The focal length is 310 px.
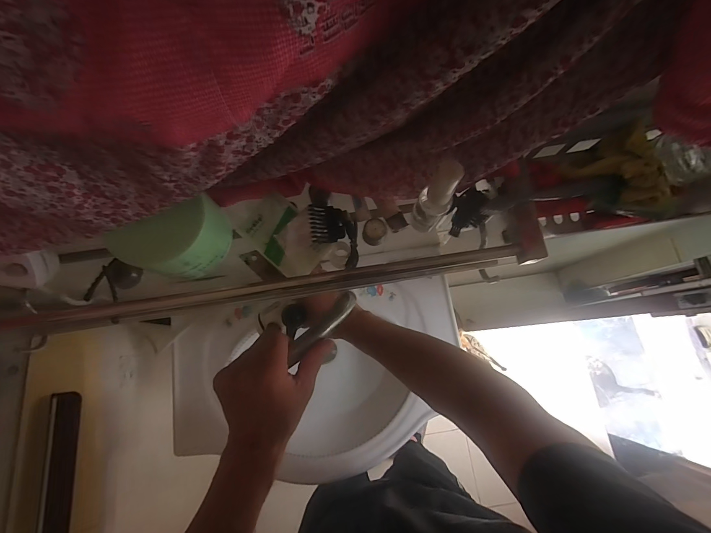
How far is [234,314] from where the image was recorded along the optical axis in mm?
674

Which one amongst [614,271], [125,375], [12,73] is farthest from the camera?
[614,271]

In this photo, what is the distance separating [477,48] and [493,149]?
11.2 cm

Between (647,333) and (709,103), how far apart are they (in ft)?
5.192

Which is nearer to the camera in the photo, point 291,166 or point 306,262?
point 291,166

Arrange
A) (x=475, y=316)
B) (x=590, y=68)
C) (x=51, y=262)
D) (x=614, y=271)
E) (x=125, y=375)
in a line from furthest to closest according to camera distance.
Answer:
(x=475, y=316), (x=614, y=271), (x=125, y=375), (x=51, y=262), (x=590, y=68)

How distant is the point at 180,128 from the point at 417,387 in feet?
1.330

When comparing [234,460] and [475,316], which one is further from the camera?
[475,316]

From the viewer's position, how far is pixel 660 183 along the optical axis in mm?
306

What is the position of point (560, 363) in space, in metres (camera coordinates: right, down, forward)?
(0.918, 0.433, 1.410)

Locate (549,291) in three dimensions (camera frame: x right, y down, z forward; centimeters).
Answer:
(80.3, 10.3, 130.3)

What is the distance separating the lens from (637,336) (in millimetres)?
1326

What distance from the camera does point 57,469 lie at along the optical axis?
0.513 metres

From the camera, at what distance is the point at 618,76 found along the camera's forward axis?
0.195 meters

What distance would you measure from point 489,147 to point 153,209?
0.267m

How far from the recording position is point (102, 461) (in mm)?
557

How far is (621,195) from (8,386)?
0.920 m

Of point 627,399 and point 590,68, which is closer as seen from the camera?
point 590,68

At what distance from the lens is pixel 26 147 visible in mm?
192

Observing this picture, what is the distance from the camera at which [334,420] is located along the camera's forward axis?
731 mm

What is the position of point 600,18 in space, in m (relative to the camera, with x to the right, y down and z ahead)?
(0.118, -0.120, 0.152)

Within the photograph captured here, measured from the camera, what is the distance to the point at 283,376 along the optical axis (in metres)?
0.304
